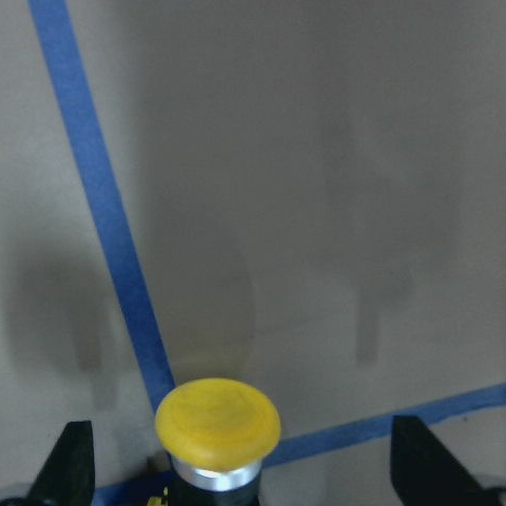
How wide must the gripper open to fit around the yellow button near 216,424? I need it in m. 0.04 meters
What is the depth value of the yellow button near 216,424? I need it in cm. Its depth is about 15 centimeters.
